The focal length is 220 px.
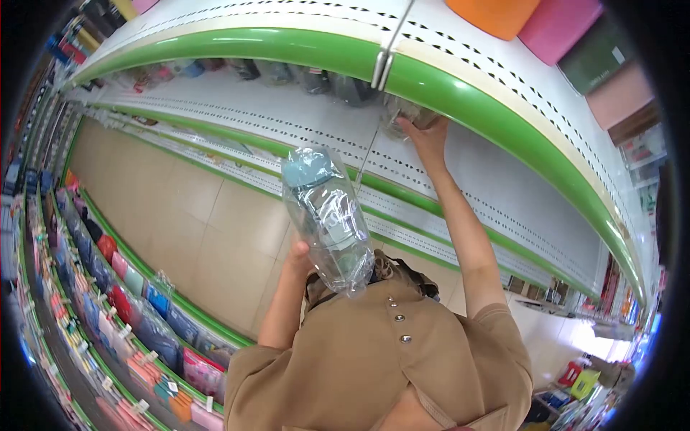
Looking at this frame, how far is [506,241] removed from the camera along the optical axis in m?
0.402

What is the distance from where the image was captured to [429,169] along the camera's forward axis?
1.180 ft

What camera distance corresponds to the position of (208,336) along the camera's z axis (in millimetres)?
1124

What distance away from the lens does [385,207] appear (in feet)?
2.698

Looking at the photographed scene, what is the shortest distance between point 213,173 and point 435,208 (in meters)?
1.431

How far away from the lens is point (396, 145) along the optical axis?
0.439 meters

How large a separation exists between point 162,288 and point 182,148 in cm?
105.6

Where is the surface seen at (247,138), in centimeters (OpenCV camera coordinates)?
(-20.4, -18.1, 46.0)

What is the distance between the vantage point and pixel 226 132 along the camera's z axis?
478mm

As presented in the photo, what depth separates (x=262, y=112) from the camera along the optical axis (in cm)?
45.8

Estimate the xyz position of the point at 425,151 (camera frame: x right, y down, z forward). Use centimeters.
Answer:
(15.3, -11.1, 34.6)

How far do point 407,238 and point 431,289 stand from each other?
2.306ft

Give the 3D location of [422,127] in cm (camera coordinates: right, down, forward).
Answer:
(14.8, -15.2, 33.7)

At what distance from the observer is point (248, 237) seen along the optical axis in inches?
65.88

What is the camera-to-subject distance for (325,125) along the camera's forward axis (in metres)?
0.449
